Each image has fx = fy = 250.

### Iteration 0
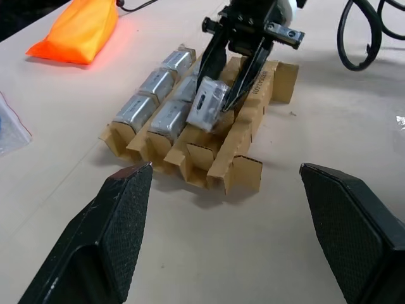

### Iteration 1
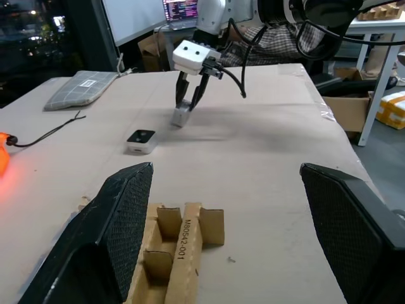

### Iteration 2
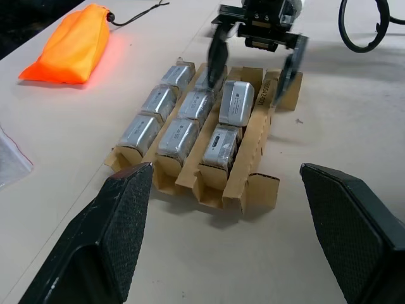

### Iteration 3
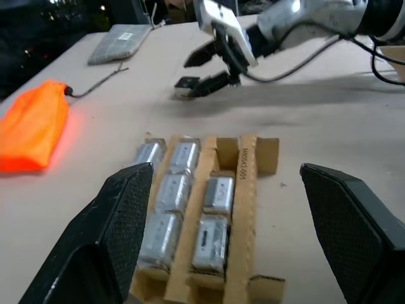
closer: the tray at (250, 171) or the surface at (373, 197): The surface at (373, 197).
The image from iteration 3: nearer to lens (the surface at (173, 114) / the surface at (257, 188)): The surface at (257, 188).
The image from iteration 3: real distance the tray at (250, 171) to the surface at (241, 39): 19 cm.
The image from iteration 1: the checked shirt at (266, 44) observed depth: 97 cm.
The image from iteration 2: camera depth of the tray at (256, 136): 24 cm.
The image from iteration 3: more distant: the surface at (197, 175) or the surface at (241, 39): The surface at (241, 39).
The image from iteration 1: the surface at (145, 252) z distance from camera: 21 cm.
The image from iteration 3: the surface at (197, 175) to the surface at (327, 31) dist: 25 cm.
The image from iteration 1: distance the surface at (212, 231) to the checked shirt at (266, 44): 91 cm.
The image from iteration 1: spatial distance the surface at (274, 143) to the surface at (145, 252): 27 cm.
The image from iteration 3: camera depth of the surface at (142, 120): 42 cm.
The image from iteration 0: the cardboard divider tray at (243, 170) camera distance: 22 cm.
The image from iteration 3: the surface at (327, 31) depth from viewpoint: 32 cm.
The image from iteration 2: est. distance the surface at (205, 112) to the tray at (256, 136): 6 cm.
